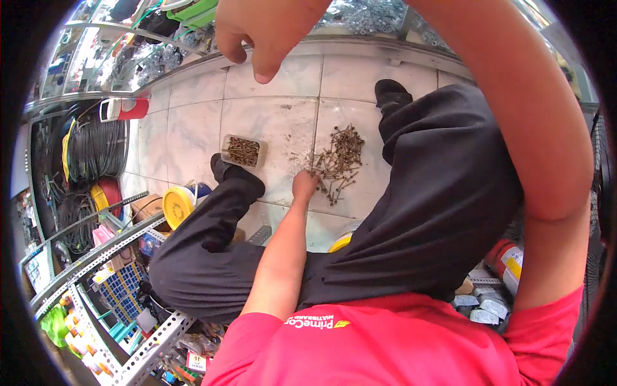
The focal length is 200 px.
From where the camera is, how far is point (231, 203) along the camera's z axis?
0.514m

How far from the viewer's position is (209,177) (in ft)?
2.554

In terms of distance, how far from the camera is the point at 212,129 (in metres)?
0.712

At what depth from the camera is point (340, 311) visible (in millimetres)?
216

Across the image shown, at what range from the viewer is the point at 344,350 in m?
0.155

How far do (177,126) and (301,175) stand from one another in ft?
2.348

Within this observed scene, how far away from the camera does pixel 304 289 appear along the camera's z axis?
0.343m

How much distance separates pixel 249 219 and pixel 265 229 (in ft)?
0.358

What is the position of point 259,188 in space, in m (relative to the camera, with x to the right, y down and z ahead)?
(-0.201, -0.027, 0.710)

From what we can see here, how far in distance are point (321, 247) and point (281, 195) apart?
251 mm

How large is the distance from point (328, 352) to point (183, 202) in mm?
731

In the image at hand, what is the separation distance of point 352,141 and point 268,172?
1.056ft

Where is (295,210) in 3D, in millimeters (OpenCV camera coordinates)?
(-48, 35, 503)

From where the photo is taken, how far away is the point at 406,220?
206 millimetres

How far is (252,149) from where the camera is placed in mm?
652

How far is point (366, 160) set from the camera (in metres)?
0.629

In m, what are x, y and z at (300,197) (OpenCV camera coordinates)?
(-0.039, 0.004, 0.536)
